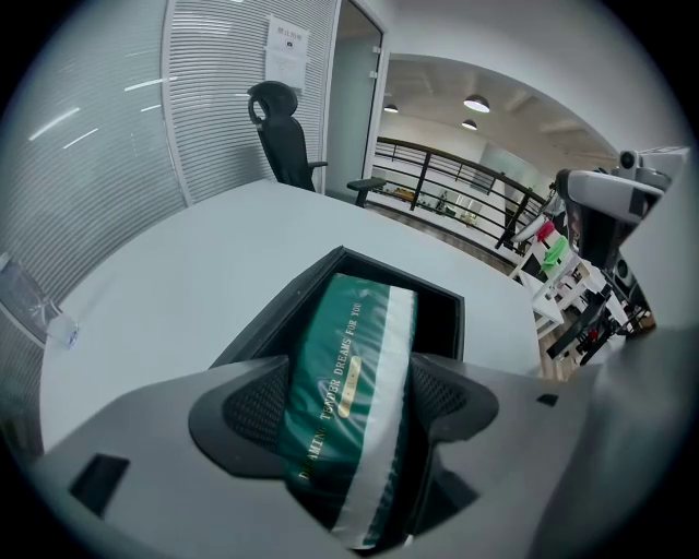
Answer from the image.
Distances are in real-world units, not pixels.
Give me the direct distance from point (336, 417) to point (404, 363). 5.1 centimeters.
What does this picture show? A wide-angle view of a gripper grasping a green and white soft pack at a black box on a white table in an office.
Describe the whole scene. A gripper holds a green and white plastic-wrapped pack over a black open-topped box on a white table. A black office chair stands behind the table near a ribbed glass wall, and a clear bottle lies at the left. On the right are a dark railing, robotic equipment and some white furniture, with round lamps hanging beyond.
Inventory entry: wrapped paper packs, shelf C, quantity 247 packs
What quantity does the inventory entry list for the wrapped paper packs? 247 packs
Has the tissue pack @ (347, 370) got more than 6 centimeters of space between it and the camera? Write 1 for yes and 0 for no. 1
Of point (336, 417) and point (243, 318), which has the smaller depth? Point (336, 417).
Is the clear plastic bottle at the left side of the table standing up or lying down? Lying down
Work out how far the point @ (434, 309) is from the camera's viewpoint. 13.5 centimeters.
